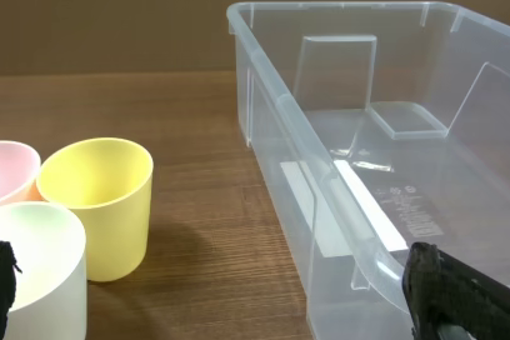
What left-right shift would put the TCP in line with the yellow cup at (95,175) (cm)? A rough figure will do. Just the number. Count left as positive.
9
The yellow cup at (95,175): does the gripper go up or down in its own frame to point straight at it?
down
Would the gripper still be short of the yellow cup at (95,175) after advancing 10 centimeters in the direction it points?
Yes
